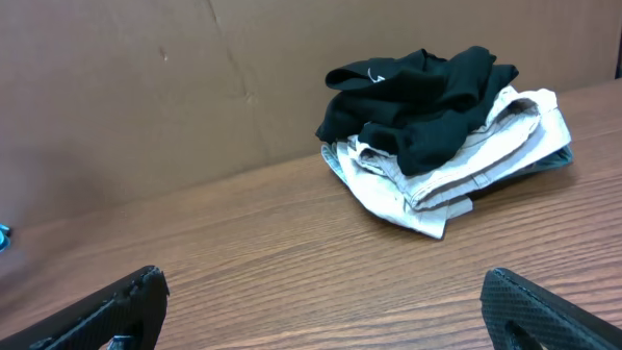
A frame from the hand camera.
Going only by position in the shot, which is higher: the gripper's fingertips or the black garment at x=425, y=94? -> The black garment at x=425, y=94
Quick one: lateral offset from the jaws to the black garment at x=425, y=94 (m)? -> 0.115 m right
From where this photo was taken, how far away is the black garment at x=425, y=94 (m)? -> Approx. 0.386 m
